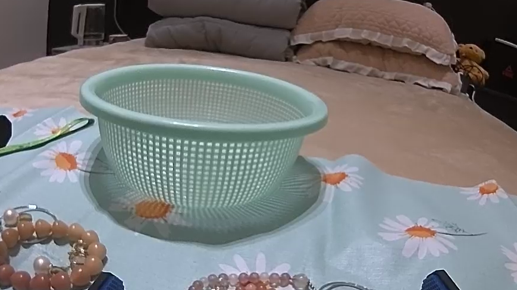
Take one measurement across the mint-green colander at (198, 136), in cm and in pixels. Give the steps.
True size ≈ 14.2 cm
Edges: (100, 136), (304, 136)
Apparent size = 304 - 100 = 204 px
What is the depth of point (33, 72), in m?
0.720
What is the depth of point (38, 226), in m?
0.202
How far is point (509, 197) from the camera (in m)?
0.313
